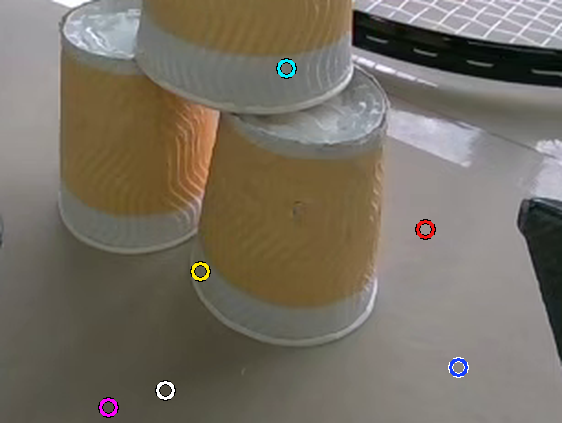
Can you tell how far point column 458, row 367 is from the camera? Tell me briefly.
Approximately 10.1 in.
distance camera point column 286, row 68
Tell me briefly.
Roughly 8.4 in from the viewpoint.
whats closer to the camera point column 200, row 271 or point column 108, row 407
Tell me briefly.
Point column 108, row 407 is nearer.
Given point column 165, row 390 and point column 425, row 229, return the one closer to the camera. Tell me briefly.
The nearer one is point column 165, row 390.
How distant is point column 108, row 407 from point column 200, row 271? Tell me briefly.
2.4 in
